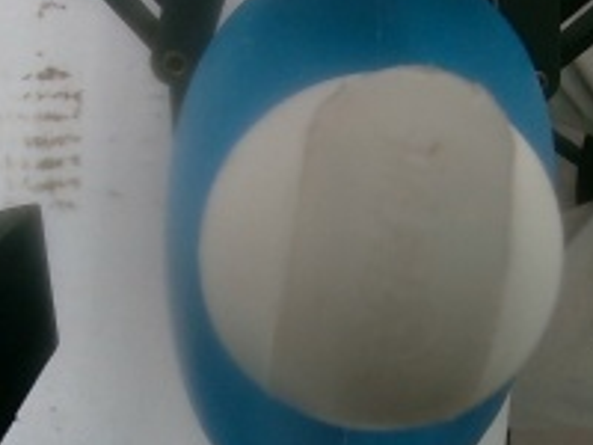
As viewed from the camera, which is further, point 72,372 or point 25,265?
point 72,372

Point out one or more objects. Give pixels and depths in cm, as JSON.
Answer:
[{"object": "white cap", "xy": [381, 259], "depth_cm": 4.7}]

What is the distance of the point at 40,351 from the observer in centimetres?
11.4

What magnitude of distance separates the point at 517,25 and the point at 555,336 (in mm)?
411

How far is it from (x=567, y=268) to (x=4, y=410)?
1.482ft

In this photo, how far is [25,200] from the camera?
0.323 metres

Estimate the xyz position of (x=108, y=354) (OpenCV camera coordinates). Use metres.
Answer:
(-0.098, 0.068, 0.330)

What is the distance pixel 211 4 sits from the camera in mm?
99

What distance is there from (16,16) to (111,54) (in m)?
0.052

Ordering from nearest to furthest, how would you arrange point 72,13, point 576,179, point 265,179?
point 265,179 < point 72,13 < point 576,179

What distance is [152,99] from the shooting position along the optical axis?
318 millimetres

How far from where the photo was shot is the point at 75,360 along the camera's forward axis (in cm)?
33.0

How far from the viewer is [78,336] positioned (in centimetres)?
32.9

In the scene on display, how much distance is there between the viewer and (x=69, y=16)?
31.4 centimetres

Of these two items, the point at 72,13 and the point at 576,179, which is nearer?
the point at 72,13

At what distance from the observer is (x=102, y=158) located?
32.1cm

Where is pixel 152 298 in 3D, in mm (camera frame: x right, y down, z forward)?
(-74, 38, 327)

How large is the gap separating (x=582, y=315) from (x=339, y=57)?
17.67 inches
